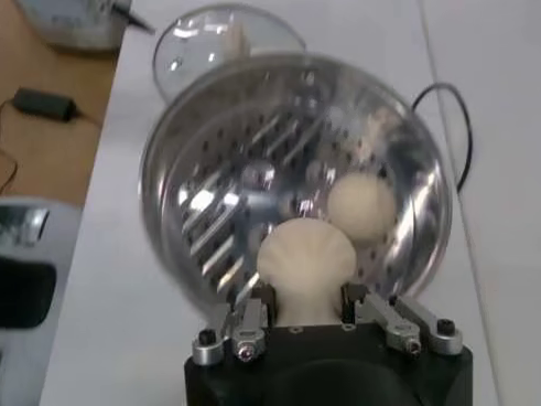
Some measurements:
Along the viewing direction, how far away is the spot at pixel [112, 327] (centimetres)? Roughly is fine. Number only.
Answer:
48
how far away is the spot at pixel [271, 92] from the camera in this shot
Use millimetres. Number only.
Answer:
443
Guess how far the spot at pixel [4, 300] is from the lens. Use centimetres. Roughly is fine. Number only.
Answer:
85
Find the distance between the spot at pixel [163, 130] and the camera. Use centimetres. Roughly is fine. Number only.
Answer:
36
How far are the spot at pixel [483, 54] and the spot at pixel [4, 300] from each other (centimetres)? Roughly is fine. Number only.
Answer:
119
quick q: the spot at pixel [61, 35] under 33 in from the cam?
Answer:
No
